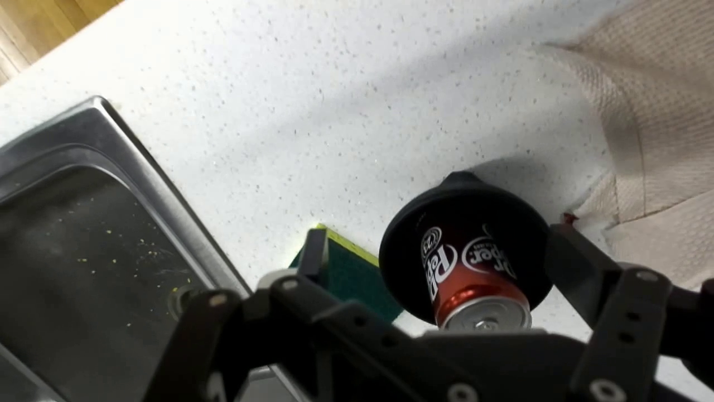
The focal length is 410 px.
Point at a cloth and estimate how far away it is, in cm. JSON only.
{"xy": [640, 62], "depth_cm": 25.3}
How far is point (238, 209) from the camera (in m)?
0.37
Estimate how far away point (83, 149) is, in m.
0.36
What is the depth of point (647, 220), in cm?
29.4
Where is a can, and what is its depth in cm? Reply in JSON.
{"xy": [479, 302], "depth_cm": 22.3}
